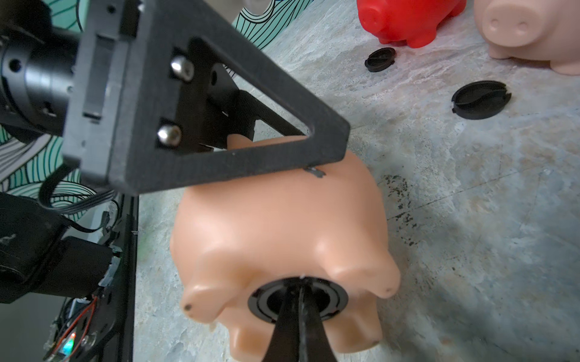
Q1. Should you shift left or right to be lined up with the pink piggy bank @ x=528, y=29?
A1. Right, I think.

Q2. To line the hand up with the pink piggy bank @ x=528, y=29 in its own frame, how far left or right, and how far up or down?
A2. The gripper should go 14.4 centimetres to the right and 11.0 centimetres up.

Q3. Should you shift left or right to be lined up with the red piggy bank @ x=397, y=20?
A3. Right, I think.

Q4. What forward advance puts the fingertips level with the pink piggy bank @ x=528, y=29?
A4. The pink piggy bank @ x=528, y=29: 9.1 centimetres.

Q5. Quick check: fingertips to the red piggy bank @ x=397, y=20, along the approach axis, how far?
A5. Roughly 19.0 centimetres.

